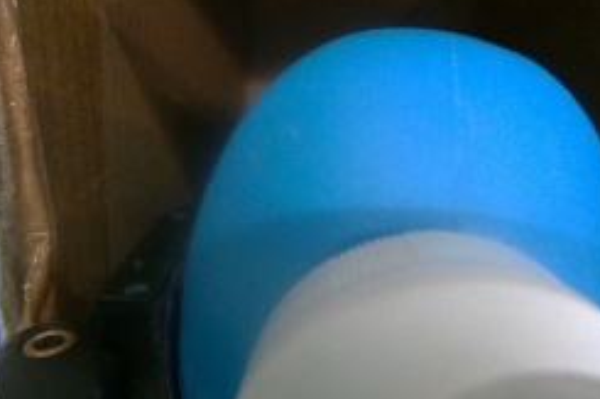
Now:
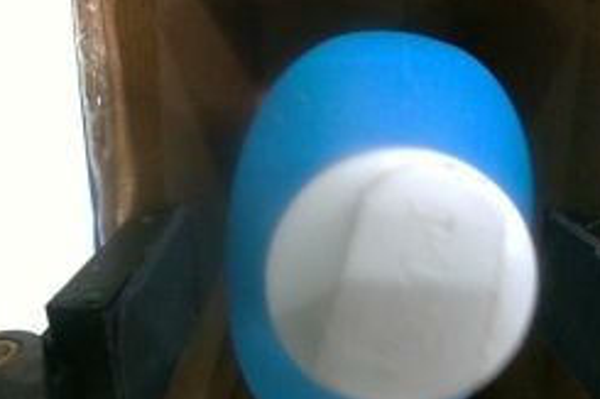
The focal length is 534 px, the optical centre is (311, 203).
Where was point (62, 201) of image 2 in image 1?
hidden
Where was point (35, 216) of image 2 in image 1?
out of view
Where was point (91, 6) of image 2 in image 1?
out of view
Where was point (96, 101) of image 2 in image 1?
out of view
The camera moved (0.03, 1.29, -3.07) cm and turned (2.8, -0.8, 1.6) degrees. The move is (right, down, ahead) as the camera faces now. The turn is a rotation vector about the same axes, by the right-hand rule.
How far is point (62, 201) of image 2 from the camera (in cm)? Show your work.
In image 1: hidden, so can't triangulate
Depth by eye ~ 28.2 cm
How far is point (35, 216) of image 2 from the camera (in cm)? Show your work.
In image 1: out of view, so can't triangulate
Depth by eye ~ 28.7 cm
